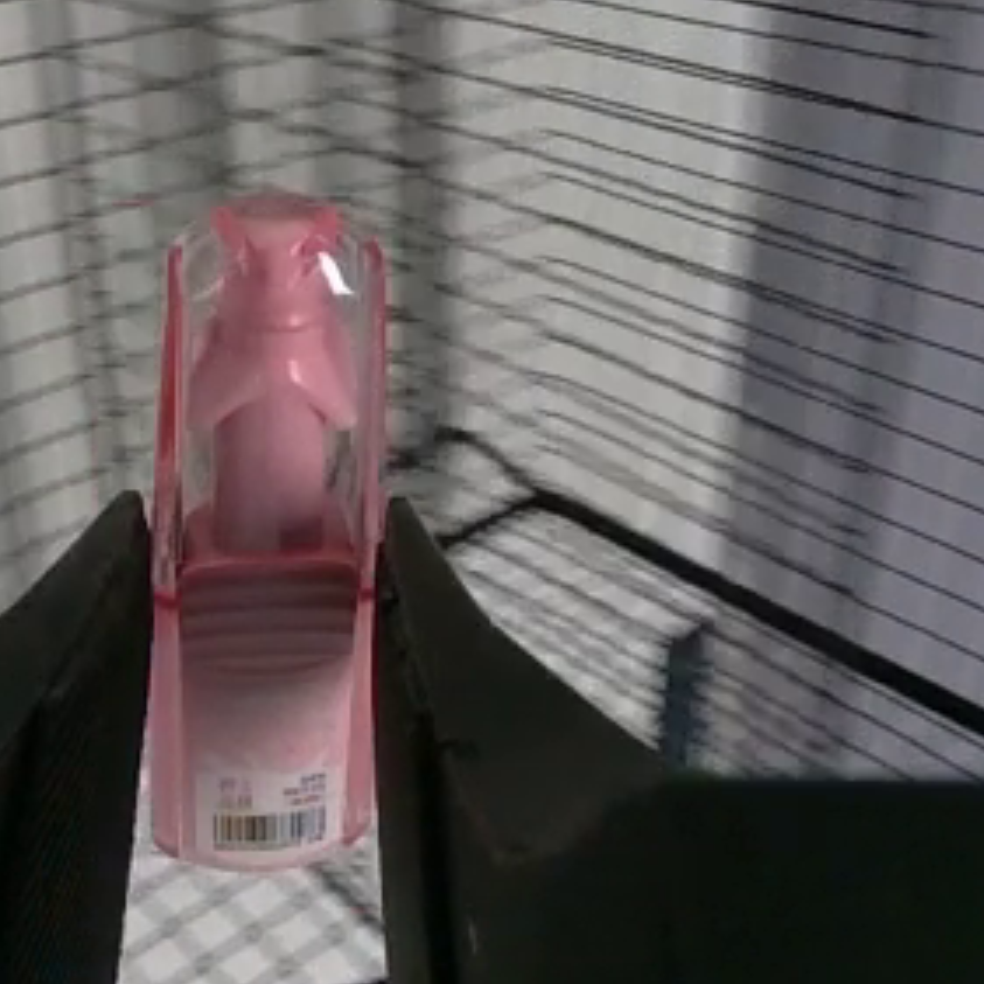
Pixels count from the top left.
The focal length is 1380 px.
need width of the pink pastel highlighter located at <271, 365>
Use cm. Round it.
2

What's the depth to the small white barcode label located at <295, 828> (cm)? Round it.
14

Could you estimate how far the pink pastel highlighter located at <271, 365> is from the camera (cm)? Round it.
13

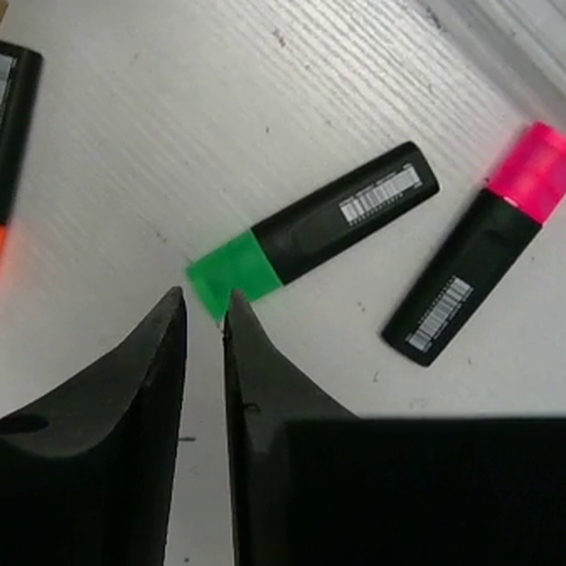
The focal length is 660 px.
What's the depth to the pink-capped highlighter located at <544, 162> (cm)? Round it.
25

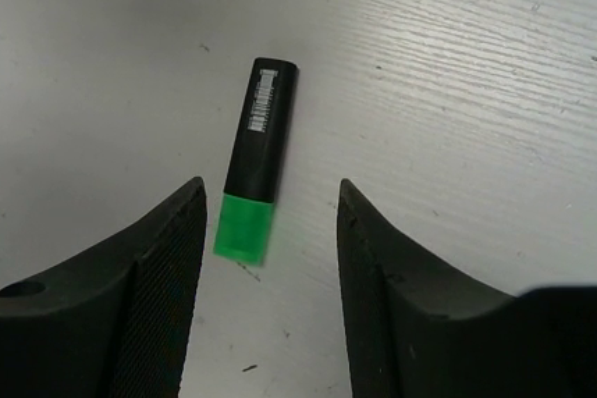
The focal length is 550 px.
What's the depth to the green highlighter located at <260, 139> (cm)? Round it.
28

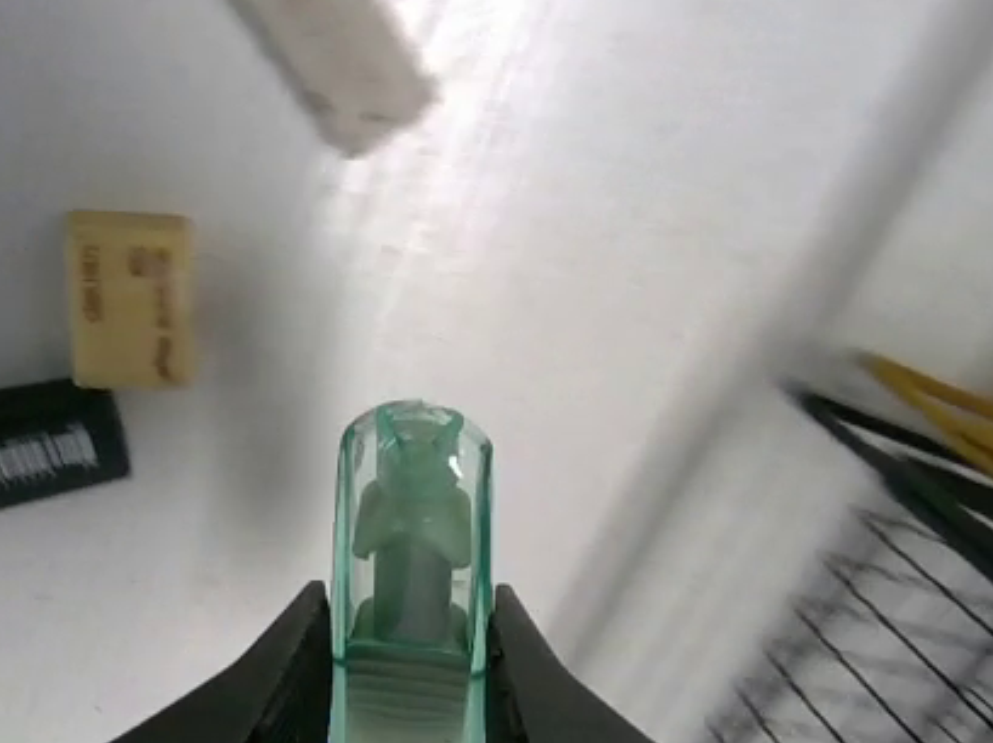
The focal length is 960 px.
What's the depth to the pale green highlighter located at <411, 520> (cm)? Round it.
14

